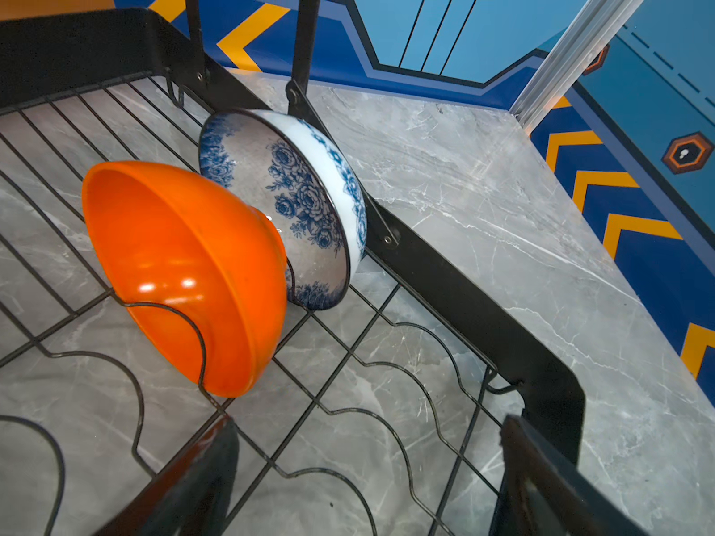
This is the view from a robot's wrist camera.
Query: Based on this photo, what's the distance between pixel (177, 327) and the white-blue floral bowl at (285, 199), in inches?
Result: Approximately 4.2 in
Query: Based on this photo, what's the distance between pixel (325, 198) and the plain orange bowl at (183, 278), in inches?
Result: Approximately 3.9 in
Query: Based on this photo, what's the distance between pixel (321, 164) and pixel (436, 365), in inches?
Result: Approximately 6.8 in
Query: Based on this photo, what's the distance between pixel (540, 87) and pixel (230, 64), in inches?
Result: Approximately 19.1 in
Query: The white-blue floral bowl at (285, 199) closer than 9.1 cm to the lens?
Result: No
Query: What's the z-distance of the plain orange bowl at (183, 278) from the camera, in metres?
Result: Approximately 0.175 m
